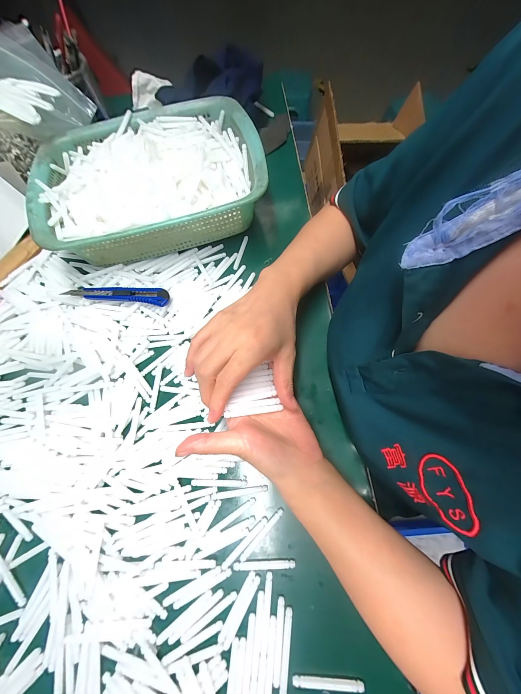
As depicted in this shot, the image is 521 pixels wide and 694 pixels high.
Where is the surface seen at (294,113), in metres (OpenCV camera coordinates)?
(0.173, -1.201, 1.299)

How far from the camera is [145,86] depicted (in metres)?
0.412

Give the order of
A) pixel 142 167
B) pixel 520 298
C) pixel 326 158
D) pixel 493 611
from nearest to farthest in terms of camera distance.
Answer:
1. pixel 520 298
2. pixel 493 611
3. pixel 142 167
4. pixel 326 158

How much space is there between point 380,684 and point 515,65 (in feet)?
1.476

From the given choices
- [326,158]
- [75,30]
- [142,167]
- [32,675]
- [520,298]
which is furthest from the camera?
[75,30]

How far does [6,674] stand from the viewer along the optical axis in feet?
0.710

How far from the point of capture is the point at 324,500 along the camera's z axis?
20.8cm

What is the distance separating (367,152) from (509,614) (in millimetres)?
821

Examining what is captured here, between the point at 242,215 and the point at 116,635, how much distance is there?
45.2 centimetres

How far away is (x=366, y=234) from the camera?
0.288 metres

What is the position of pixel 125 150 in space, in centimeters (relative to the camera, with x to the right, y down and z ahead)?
(-17.7, -25.8, 33.1)

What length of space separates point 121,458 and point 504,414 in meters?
0.321

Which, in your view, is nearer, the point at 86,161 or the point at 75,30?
the point at 86,161

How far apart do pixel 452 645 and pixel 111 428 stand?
339 mm

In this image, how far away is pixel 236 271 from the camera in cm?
35.2

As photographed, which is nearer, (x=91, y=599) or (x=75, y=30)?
(x=91, y=599)

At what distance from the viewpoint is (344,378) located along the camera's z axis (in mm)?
250

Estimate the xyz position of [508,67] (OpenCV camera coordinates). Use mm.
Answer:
(145, -164, 148)

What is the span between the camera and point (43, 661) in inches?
8.67

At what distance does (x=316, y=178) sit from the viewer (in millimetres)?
612

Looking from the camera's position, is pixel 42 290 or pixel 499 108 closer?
pixel 499 108

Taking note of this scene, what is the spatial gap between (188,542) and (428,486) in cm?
21.9

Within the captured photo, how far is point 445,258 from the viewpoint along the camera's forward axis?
0.538 feet
